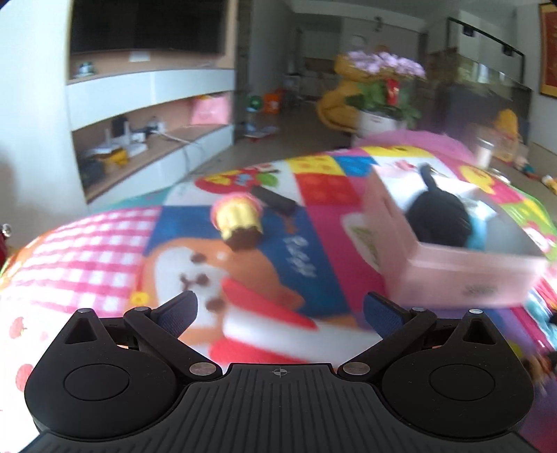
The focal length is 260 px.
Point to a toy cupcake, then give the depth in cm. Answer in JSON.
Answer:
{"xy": [238, 217], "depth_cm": 25.8}

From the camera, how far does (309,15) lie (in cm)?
426.4

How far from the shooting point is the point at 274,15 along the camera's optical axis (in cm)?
326.4

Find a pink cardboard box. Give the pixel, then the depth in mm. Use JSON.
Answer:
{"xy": [462, 276], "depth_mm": 187}

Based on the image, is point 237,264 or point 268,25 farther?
point 268,25

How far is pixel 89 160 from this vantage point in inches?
39.65

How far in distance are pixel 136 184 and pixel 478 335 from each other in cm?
144.2

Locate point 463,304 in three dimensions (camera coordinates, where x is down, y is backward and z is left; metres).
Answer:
(0.074, -0.205, -0.185)

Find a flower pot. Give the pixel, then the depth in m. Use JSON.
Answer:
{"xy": [382, 91], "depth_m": 1.061}

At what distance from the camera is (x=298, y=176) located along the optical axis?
0.433m

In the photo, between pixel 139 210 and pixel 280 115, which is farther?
pixel 280 115

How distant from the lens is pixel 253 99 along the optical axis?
2658 mm

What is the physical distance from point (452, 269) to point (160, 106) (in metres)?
2.024

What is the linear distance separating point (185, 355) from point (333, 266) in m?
0.214

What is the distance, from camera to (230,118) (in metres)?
2.181

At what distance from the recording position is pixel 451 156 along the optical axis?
0.613m

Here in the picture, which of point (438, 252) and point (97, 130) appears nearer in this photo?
point (438, 252)

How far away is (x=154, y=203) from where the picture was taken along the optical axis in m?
0.341

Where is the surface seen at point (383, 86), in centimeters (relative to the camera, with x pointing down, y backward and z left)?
(-69.2, -104.7, -50.6)

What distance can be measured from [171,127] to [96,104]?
41.56 inches

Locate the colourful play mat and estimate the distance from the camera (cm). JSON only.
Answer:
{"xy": [86, 244], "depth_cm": 25.2}
